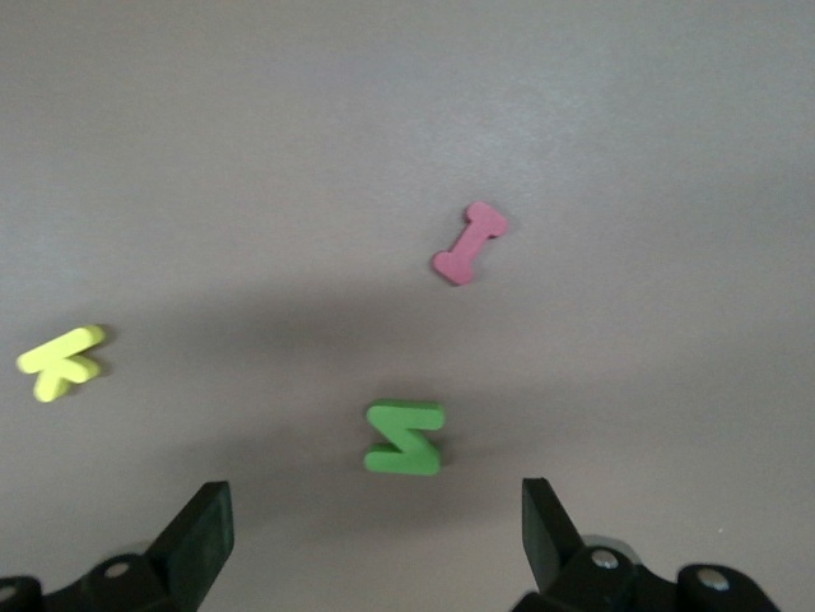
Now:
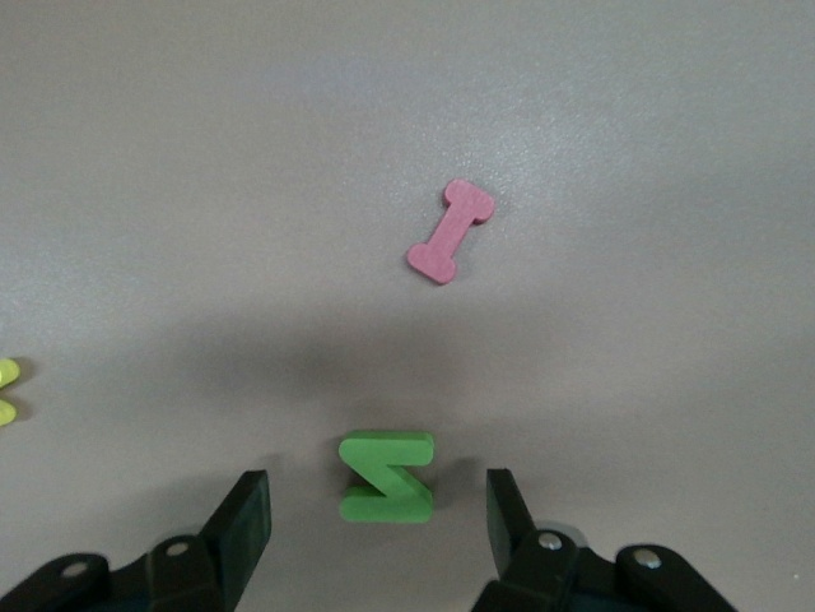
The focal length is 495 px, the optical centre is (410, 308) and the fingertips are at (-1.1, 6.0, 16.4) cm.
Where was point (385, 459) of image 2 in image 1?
[403, 423]
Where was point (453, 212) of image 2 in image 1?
[473, 228]
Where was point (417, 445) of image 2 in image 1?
[430, 413]
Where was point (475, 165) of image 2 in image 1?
[493, 189]
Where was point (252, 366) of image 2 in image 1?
[299, 342]
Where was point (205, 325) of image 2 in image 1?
[260, 305]
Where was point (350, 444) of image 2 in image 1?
[376, 410]
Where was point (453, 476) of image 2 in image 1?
[460, 437]
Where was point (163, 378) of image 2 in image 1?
[224, 347]
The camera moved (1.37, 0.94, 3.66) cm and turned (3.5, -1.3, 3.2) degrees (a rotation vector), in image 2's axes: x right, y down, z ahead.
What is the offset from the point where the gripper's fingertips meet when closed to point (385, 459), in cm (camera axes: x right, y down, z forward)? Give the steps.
Match in image 1: (403, 423)
Lens distortion: small
Corrected for the turn = (403, 423) rotated by (-3.5, 1.3, -3.2) degrees = (422, 455)
Shift in x = 422 - 385 = 37 px
Pixels from centre = 422 - 410 = 12 px
Depth = (focal length × move right - pixels from centre × move ahead) / shift = (495 × 1.37 - 12 × 3.66) / 37 = (678.15 - 43.92) / 37 = 634.23 / 37 = 17.1 cm
Right of the camera = (x - centre x) × depth / focal length = (385 - 410) × 17.1 / 495 = -0.9 cm
Down from the camera = (y - centre y) × depth / focal length = (459 - 308) × 17.1 / 495 = 5.2 cm
From the fingertips = (right, down, depth) - fingertips = (-0.9, 5.2, 17.1) - (-1.1, 6.0, 16.4) = (0.2, -0.8, 0.7) cm
Is that point where the fingertips would close? maybe
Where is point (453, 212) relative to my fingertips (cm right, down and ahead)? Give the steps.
Match in image 1: (473, 228)
Lens distortion: small
Corrected for the turn = (473, 228) rotated by (-3.5, 1.3, -3.2) degrees = (480, 255)
Shift in y = 255 - 212 = 43 px
Pixels from centre = 255 - 308 = -53 px
Depth = (focal length × move down - pixels from centre × move ahead) / shift = (495 × 0.94 - (-53) × 3.66) / 43 = (465.3 - (-193.98)) / 43 = 659.28 / 43 = 15.3 cm
Right of the camera = (x - centre x) × depth / focal length = (453 - 410) × 15.3 / 495 = 1.3 cm
Down from the camera = (y - centre y) × depth / focal length = (212 - 308) × 15.3 / 495 = -3.0 cm
From the fingertips = (right, down, depth) - fingertips = (1.3, -3.0, 15.3) - (-1.1, 6.0, 16.4) = (2.4, -9.0, -1.1) cm
Is that point where the fingertips would close? no
